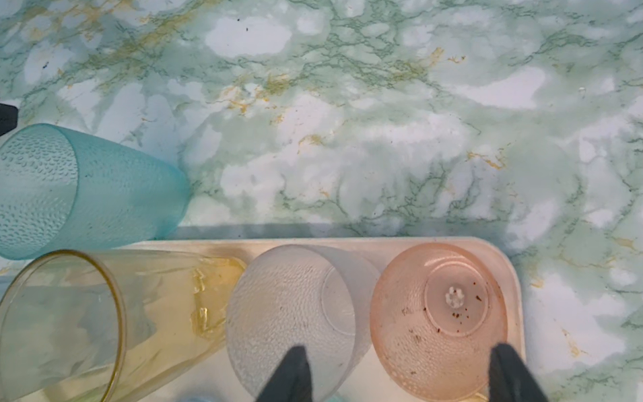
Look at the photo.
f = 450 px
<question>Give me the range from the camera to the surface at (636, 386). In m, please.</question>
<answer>0.274 m.</answer>
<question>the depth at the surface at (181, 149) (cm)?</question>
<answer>42.4 cm.</answer>
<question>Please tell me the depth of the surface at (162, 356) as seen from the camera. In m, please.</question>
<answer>0.285 m.</answer>
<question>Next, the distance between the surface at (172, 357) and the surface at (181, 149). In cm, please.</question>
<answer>18.3 cm.</answer>
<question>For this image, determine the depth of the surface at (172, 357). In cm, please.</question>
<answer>29.6 cm.</answer>
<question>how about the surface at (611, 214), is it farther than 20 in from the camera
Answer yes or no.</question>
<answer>No.</answer>
